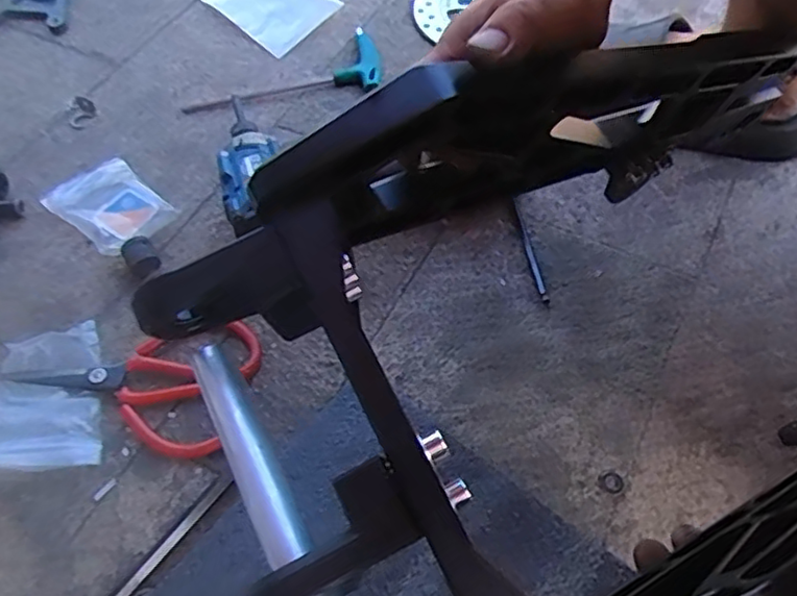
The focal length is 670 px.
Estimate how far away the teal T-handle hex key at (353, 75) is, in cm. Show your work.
Edges: (184, 113), (365, 31)
Physical span ≈ 20.0 cm
Span in the image = √((365 − 184)² + (113 − 31)²) = 199 px
Depth = focal length × physical span / span in the image = 670 × 20.0 / 199 = 67.3 cm
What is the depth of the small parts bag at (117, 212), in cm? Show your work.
Edges: (40, 200), (177, 213)
Physical span ≈ 12.1 cm
Span in the image = √((177 − 40)² + (213 − 200)²) = 138 px
Depth = focal length × physical span / span in the image = 670 × 12.1 / 138 = 58.7 cm
